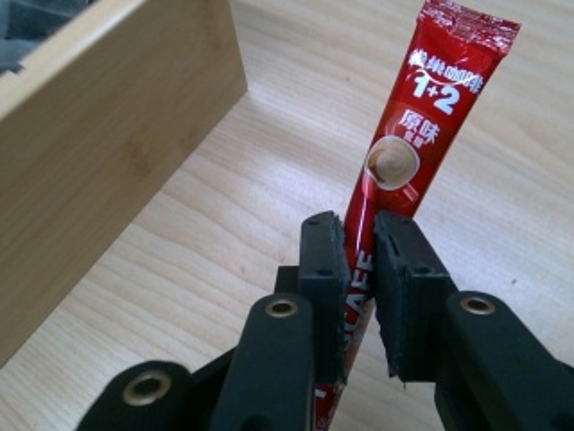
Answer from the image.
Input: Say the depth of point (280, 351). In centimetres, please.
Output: Estimated at 5.9 cm.
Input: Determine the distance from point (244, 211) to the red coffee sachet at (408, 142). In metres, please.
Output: Just about 0.100 m.
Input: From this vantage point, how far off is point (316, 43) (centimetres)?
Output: Roughly 22.0 cm from the viewpoint.
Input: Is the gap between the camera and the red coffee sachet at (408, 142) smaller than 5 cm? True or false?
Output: false
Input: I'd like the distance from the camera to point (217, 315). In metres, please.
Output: 0.158 m or so.
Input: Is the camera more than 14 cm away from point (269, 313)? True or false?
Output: false
